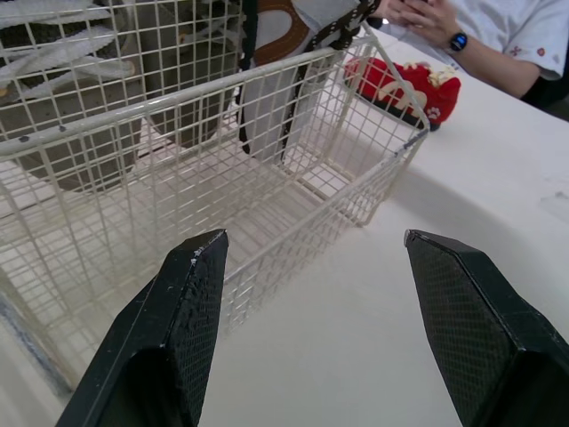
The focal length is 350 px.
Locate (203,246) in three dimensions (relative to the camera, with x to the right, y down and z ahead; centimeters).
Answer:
(-1.9, 0.8, 8.0)

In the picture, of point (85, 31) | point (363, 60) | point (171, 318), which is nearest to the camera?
point (171, 318)

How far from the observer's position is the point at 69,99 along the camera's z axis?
0.187m

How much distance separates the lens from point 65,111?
19.0 centimetres

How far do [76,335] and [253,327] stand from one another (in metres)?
0.108

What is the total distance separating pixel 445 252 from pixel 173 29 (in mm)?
211

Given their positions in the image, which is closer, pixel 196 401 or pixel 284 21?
pixel 196 401

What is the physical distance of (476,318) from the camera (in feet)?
0.217

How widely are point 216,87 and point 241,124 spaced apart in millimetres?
91

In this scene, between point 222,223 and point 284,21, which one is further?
point 222,223

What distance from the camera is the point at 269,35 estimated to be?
0.202 meters

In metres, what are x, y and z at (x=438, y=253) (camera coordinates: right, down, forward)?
(0.036, 0.010, 0.082)

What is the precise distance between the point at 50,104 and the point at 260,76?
0.368 ft

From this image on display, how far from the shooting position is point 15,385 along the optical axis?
179 millimetres

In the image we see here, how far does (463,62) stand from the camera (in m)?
0.894

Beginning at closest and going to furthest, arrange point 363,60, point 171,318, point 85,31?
point 171,318
point 85,31
point 363,60

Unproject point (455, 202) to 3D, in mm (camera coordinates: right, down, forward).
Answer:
(184, -11, 377)

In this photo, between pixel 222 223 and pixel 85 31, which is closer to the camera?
pixel 85 31

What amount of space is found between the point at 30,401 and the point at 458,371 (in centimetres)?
20.6

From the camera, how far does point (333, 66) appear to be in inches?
8.90

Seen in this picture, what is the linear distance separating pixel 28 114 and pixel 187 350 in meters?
0.180

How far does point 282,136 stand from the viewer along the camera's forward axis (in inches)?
10.07

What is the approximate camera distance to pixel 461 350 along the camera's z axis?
7.1 centimetres
